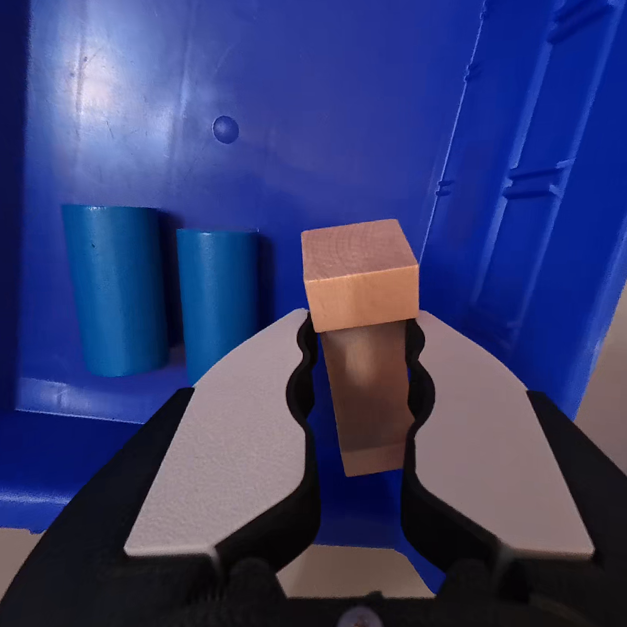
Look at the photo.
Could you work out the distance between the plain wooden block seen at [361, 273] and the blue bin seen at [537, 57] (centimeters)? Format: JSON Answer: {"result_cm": 9.6}
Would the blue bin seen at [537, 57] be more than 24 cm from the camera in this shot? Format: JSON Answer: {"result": false}
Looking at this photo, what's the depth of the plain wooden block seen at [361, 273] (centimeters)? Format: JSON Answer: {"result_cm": 10.7}
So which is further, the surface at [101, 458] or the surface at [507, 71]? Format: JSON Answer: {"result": "surface at [101, 458]"}
